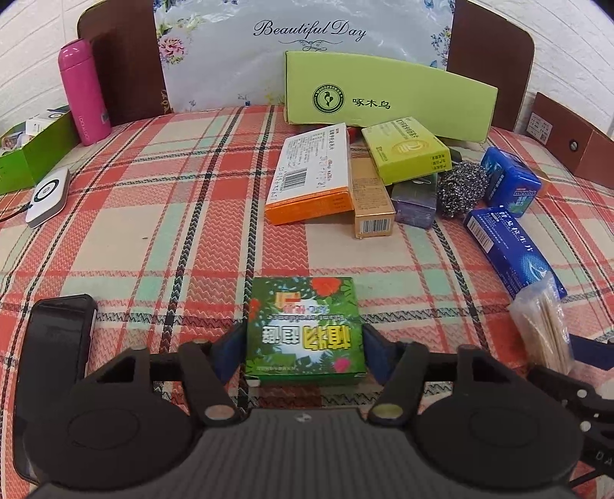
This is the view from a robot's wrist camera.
> Which border of the image, left or right, is farther from the pink bottle at (86, 96)?
Right.
> If only the left half of the picture were kept, would the pink bottle at (86, 96) be cropped out?
No.
